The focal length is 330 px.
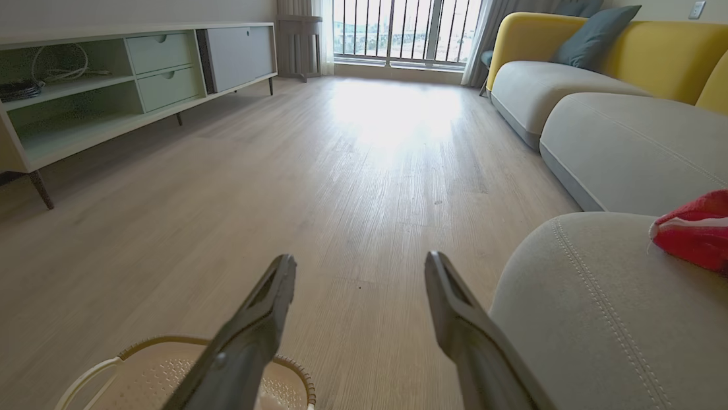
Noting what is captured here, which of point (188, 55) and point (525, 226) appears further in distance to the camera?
point (188, 55)

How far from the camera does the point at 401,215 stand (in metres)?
1.125

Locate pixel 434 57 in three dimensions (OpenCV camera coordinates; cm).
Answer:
(79.5, -165.0, 370.3)

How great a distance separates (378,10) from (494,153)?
2588 millimetres

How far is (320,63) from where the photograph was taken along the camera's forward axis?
11.455 ft

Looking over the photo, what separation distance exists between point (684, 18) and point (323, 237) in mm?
2550

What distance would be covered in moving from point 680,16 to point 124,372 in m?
3.062

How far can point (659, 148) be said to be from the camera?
2.706 ft

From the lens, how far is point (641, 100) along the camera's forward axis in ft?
4.129

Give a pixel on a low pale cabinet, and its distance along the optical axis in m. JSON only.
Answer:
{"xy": [66, 85], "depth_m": 1.105}

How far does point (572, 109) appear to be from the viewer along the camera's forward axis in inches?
51.49

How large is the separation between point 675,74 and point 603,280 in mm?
1745

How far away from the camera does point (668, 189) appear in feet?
2.488

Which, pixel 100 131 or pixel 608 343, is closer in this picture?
pixel 608 343

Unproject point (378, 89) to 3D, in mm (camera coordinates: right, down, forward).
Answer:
(139, -1085, 3100)

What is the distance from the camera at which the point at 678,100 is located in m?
1.438

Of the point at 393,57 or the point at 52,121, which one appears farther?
the point at 393,57

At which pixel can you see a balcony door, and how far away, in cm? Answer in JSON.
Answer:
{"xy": [407, 18], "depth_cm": 353.5}

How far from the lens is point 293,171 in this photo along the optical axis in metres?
1.398
